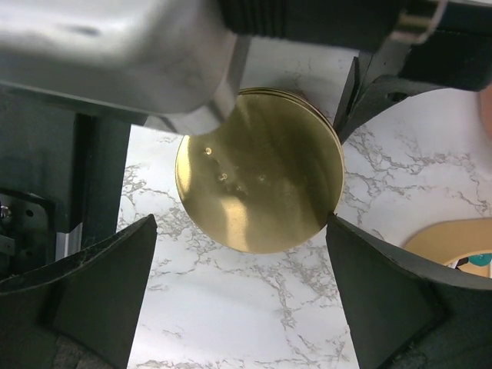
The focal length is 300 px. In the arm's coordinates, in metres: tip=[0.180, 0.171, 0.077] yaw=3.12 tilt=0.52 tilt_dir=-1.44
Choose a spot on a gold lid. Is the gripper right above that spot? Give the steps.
Gold lid: at (260, 180)
Where the gripper would land: (241, 225)
Offset right in the picture ≈ 0.009 m
Offset up in the picture ≈ 0.024 m
Picture right, in the arm's axes = (cos(yaw), sin(yaw)) = (cos(3.12), sin(3.12)) = (-1.000, 0.022)
Picture up, in the arm's axes = (-sin(yaw), cos(yaw)) = (-0.022, -1.000)
Move = offset right * picture right + offset up * picture up = 0.009 * (-1.000, 0.022) + 0.024 * (-0.022, -1.000) = (-0.010, -0.024) m
New position = tip + move = (0.180, 0.171) + (-0.010, -0.024) = (0.170, 0.147) m
Length of the move = sqrt((-0.010)^2 + (-0.024)^2) = 0.026 m
Lined up (within 0.02 m)? 0.026 >= 0.02, so no
